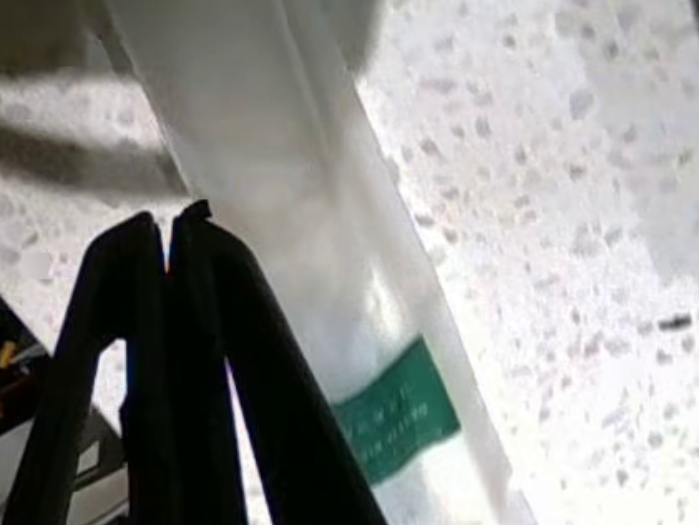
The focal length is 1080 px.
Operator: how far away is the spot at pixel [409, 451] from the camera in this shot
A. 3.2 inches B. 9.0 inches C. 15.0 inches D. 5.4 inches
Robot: B
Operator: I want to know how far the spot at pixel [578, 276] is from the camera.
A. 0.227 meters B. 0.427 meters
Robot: A
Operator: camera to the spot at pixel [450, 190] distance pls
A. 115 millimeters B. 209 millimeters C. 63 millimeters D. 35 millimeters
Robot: B
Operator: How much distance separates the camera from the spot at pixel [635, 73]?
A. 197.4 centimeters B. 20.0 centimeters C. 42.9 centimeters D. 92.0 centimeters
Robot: B
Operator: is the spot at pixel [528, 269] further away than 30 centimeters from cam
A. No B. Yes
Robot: A
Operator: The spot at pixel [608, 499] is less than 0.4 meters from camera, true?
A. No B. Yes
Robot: B
